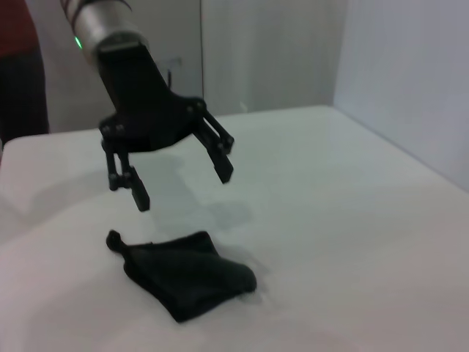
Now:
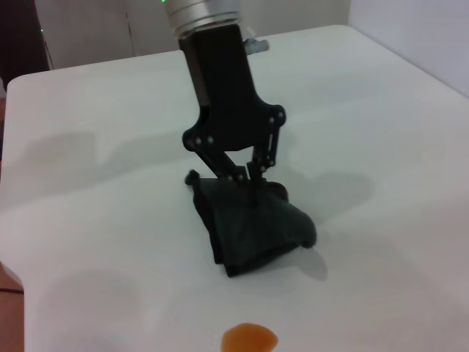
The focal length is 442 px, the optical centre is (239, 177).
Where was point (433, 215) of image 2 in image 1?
[409, 288]
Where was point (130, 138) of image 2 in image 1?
[120, 201]
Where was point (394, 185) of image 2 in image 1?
[372, 257]
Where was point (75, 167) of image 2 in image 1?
[63, 228]
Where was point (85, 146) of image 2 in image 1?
[75, 207]
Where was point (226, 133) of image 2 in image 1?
moved
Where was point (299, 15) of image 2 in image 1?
[288, 94]
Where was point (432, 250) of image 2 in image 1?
[408, 323]
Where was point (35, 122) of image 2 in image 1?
[29, 183]
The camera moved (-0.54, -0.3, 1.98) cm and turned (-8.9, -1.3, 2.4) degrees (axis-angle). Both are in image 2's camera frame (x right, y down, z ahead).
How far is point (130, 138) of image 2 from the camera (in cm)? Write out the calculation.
In image 1: (120, 201)
Lens distortion: small
Corrected for the turn = (120, 201) rotated by (8.9, 1.3, -2.4) degrees = (130, 137)
Disparity in y = 137 − 138 = -1 px, too small to triangulate
Depth ≈ 54.2 cm
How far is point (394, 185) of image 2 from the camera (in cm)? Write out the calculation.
In image 1: (372, 257)
Lens distortion: small
Corrected for the turn = (372, 257) rotated by (8.9, 1.3, -2.4) degrees = (383, 182)
Disparity in x = 383 − 394 = -11 px
Pixels from centre = 383 − 239 = 144 px
Depth = (focal length × move right − pixels from centre × move ahead) ÷ disparity = (442 × (-0.54) − 144 × 1.98) ÷ (-11) = (-238.68 − 285.12) ÷ (-11) = -523.8 ÷ (-11) = 47.6 cm
